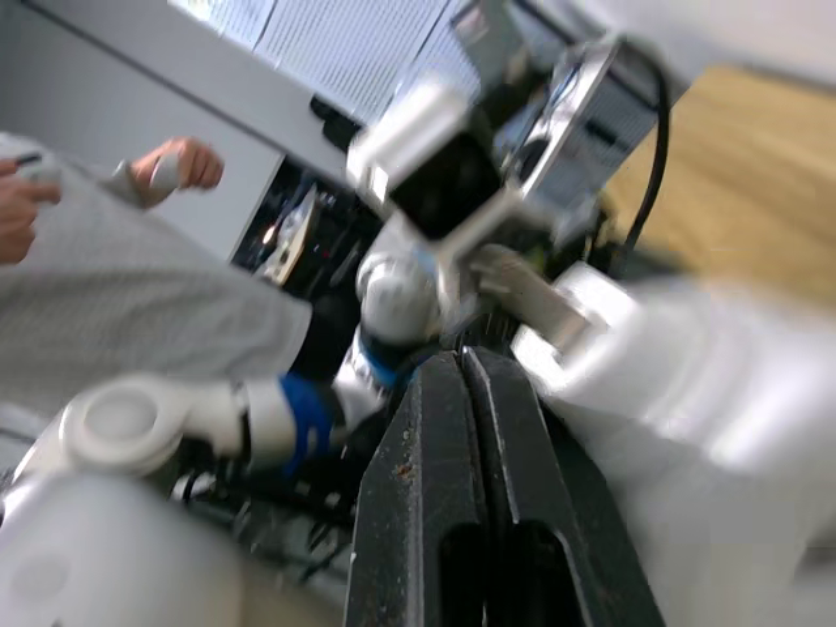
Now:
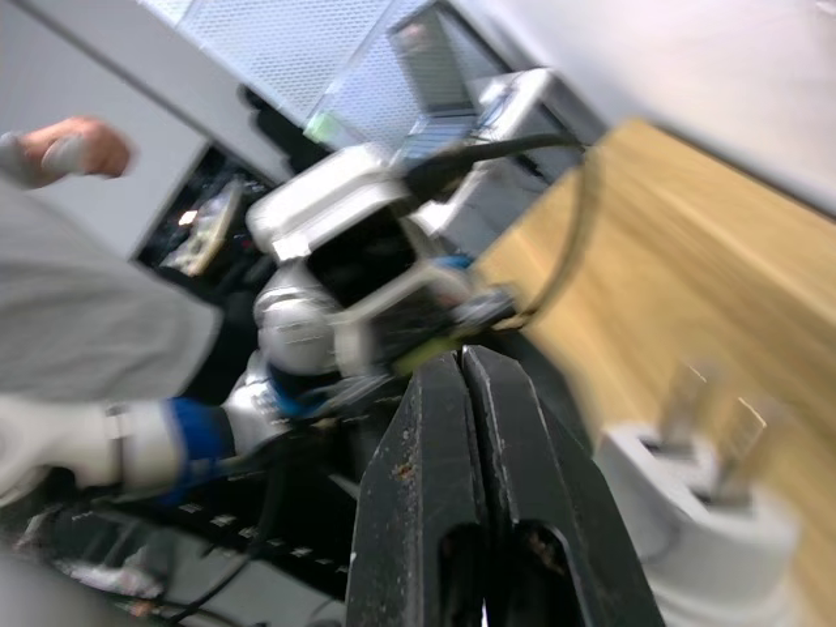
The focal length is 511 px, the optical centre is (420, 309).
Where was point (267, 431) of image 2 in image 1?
[372, 403]
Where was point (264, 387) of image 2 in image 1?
[367, 362]
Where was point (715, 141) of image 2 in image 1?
[818, 73]
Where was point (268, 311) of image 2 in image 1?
[371, 277]
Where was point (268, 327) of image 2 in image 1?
[371, 295]
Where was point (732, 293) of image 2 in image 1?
out of view
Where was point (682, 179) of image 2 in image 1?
[781, 120]
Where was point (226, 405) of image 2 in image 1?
[335, 381]
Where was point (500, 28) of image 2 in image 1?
[564, 1]
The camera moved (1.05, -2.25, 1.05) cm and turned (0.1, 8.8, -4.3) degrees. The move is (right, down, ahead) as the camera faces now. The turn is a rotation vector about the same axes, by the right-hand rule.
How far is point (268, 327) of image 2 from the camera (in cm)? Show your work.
In image 1: (371, 295)
Lens distortion: small
With the camera's turn undone = (371, 295) rotated by (-0.1, -8.8, 4.3) degrees = (291, 289)
Parallax in y = 289 - 327 = -38 px
Pixels from centre = 289 - 309 = -20 px
Depth = (focal length * move down - pixels from centre * move ahead) / parallax = (511 * (-2.25) - (-20) * 1.05) / (-38) = (-1149.75 - (-21)) / (-38) = -1128.75 / (-38) = 29.7 cm
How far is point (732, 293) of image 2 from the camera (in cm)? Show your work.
In image 1: out of view, so can't triangulate
Depth by eye ~ 40.2 cm
